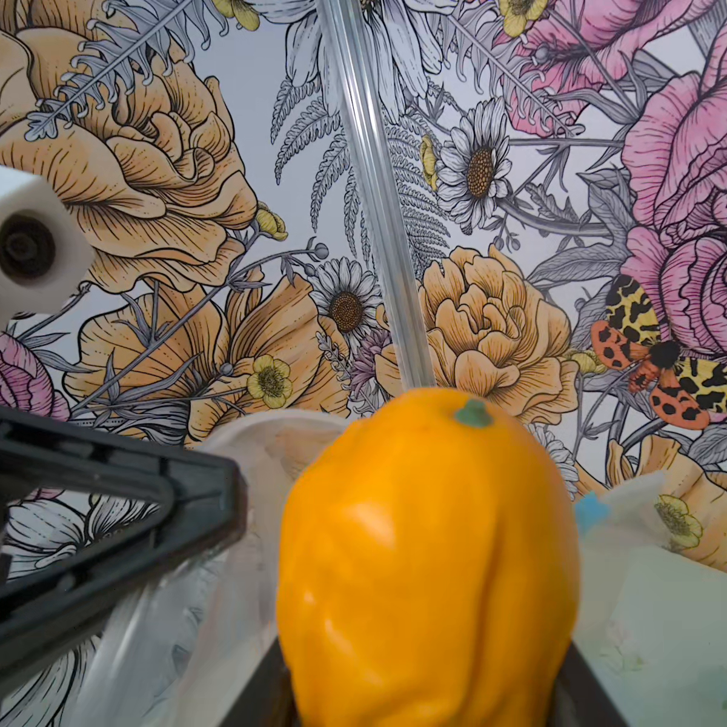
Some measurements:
What move in the plane normal to the approach direction makes the tool tip face the round orange mango head-on? Report lengths in inches. Tell me briefly.
Shift 0.3 in to the left and 1.6 in up.

please estimate depth for the round orange mango
Report lengths in inches. Tell me briefly.
About 2.5 in from the camera.

